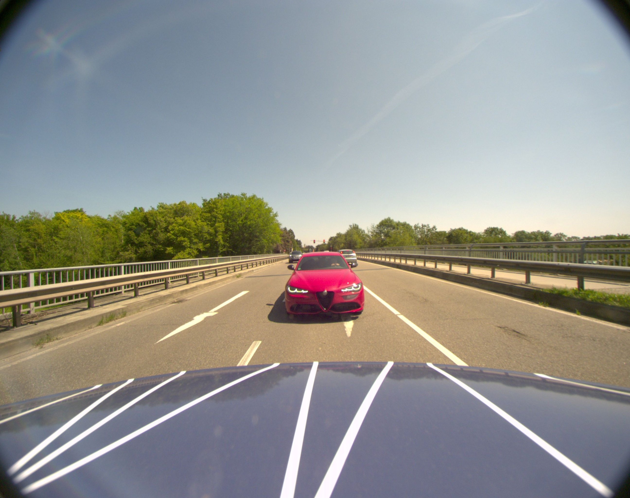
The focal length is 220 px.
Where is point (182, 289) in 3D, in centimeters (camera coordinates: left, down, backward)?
(546, 153, -901)

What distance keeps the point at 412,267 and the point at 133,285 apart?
13.8m

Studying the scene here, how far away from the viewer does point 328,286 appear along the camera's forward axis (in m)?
4.83

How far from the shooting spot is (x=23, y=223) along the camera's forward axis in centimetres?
4510

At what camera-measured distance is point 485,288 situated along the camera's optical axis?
7403 millimetres

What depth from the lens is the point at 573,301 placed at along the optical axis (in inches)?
208

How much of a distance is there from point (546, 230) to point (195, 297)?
104807 mm

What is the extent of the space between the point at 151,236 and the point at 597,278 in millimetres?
46262

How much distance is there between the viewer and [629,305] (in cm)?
456

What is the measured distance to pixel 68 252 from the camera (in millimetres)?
32957

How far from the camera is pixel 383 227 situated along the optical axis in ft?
174

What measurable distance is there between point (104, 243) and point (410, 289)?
46.0 m

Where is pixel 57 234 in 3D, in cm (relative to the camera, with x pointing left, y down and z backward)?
(5066, -327, -4337)

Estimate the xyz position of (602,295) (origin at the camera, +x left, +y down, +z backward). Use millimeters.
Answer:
(-7574, 1151, -5843)

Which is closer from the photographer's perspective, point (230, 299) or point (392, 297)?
point (392, 297)

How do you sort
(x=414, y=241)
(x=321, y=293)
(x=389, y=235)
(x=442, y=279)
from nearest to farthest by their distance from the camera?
(x=321, y=293), (x=442, y=279), (x=414, y=241), (x=389, y=235)

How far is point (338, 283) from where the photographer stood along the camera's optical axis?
16.7ft

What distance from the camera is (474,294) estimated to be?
735 cm

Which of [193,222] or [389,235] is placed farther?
[389,235]

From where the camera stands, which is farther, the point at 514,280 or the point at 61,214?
the point at 61,214

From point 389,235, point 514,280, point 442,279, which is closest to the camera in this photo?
point 514,280

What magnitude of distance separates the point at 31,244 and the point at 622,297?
71389 mm

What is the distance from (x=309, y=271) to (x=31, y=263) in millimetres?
62494
